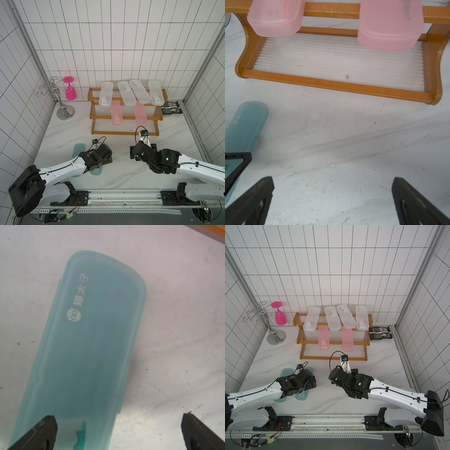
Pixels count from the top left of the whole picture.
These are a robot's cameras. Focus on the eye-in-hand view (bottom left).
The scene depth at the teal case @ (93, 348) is 12.3 cm.
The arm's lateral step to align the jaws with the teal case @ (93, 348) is 1.9 cm to the left.
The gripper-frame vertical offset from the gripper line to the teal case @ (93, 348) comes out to 2.9 cm up.
